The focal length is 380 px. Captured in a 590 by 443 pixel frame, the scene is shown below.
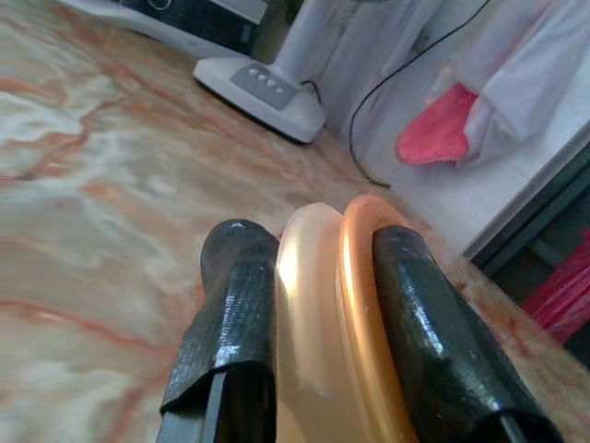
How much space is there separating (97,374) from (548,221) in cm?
79.1

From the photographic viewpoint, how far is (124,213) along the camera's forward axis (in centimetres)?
28.6

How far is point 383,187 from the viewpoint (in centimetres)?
71.2

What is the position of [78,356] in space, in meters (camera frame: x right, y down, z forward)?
(-0.110, 0.067, 0.186)

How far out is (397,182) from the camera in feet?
2.67

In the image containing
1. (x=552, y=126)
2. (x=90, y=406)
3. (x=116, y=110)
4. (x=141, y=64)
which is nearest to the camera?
(x=90, y=406)

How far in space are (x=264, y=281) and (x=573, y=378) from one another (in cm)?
59.3

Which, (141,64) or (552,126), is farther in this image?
(552,126)

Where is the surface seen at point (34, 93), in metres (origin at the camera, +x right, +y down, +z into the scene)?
(-0.250, -0.122, 0.351)

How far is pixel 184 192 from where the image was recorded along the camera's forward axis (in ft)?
1.15

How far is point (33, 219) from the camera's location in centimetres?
23.8

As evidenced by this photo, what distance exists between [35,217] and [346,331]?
0.25m

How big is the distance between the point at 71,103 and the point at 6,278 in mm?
237

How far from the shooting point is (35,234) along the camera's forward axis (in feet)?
0.75

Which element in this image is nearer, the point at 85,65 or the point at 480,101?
the point at 85,65

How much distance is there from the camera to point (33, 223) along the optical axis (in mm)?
235

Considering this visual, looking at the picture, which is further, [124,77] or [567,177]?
[567,177]

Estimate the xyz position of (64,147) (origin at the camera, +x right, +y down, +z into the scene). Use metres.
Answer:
(-0.197, -0.063, 0.312)

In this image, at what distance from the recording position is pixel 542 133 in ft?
2.12

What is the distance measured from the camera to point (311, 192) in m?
0.51

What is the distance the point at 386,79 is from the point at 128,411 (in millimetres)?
747

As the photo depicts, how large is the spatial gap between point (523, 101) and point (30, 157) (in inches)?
26.86

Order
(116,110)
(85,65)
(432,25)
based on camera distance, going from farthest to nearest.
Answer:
(432,25), (85,65), (116,110)
